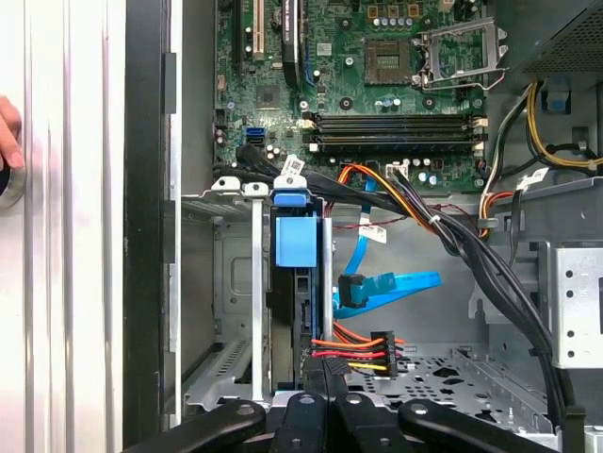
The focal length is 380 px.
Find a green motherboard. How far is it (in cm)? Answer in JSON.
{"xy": [359, 63], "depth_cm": 34.0}
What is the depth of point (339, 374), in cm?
14.8
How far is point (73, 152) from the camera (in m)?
0.367
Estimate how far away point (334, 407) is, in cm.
11.9
